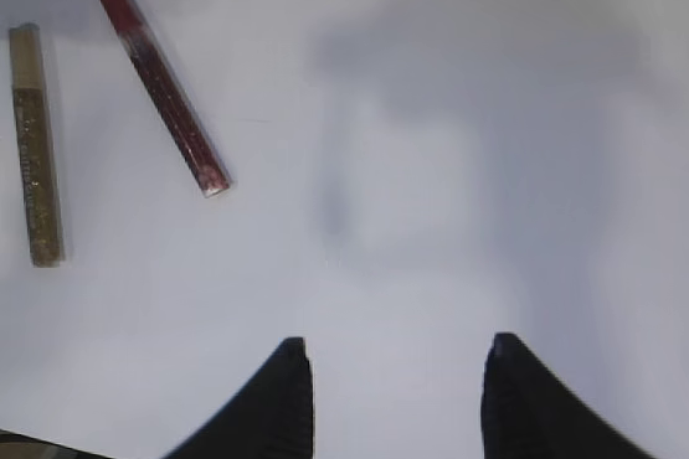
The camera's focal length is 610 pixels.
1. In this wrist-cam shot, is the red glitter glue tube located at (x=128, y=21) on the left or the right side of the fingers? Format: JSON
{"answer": "left"}
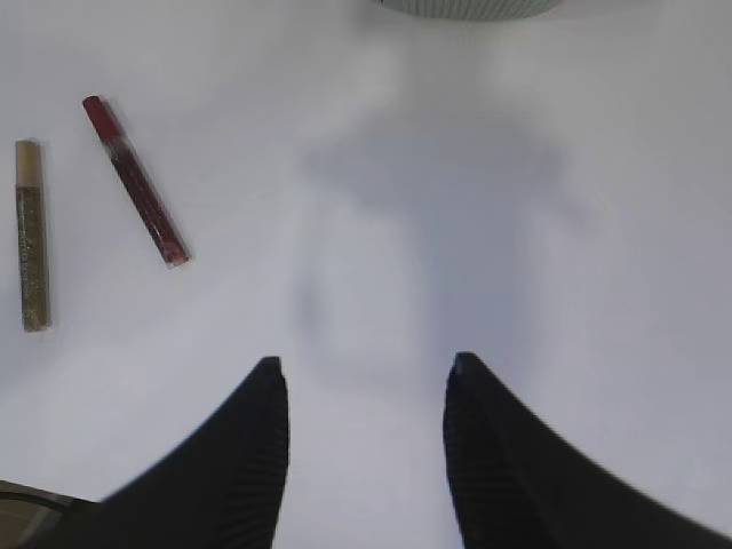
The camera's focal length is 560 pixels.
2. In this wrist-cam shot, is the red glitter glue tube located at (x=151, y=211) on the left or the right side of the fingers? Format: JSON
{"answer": "left"}
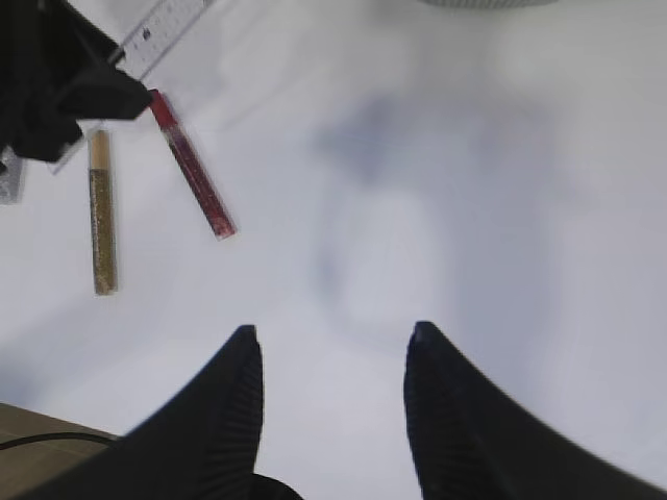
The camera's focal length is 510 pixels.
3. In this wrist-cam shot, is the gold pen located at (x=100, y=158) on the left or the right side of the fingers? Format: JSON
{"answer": "left"}
